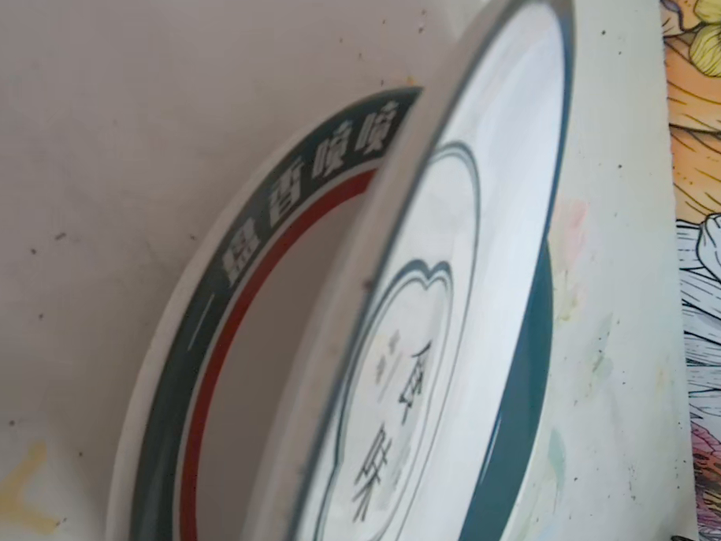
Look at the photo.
(1) How far away does pixel (x=311, y=10) sit from the point where this was shot in mm? A rough figure will do.
Solution: Depth: 130 mm.
(2) How far is pixel (x=505, y=239) to pixel (x=600, y=118) in mm? A rough figure will do.
Solution: 126 mm
(3) What is the true 3D distance from the white green-rimmed plate at (x=484, y=225) to the teal-banded plate at (x=221, y=282) in mm? A rough figure will do.
Solution: Approximately 92 mm.
(4) what is distance of pixel (x=576, y=397) to the camera
Use mm. A rough figure will do.
Solution: That's 315 mm.
(5) What's the depth to the teal-banded plate at (x=221, y=282) in mm? A rough figure will do.
Solution: It's roughly 103 mm from the lens.
(6) What is the depth value of the white green-rimmed plate at (x=484, y=225) in mm? A rough figure will do.
Solution: 169 mm or so.
(7) Find the depth of pixel (x=75, y=87). Use mm. A rough figure will do.
Solution: Somewhere near 88 mm.
